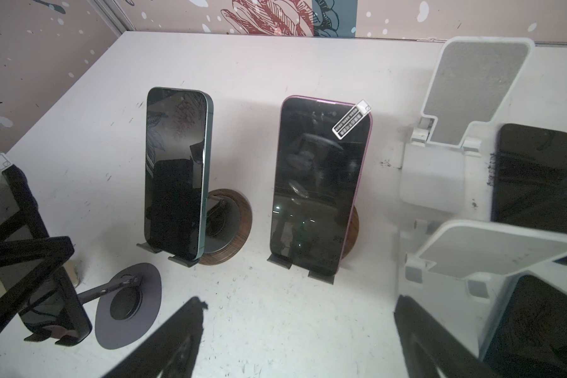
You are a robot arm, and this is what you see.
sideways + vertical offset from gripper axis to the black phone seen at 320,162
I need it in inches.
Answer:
Aligning the claw with the black phone seen at 320,162 in the end effector's frame takes 0.7 in right and 1.1 in up.
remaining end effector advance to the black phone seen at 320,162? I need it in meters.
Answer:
Still 0.098 m.
